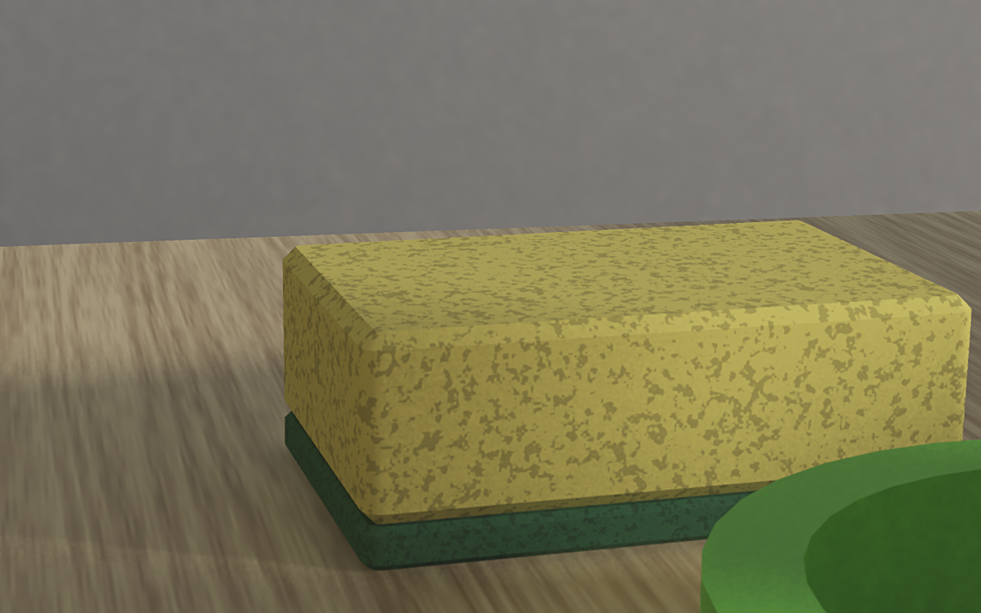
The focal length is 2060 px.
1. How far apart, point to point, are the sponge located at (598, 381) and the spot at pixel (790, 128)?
279.1cm
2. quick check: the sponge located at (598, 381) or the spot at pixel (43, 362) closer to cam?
The sponge located at (598, 381)
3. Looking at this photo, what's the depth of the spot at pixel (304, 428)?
29.9cm
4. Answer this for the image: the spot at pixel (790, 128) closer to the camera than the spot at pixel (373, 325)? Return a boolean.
False
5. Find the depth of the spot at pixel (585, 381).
26.8cm
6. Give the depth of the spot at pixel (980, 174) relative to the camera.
294.7cm
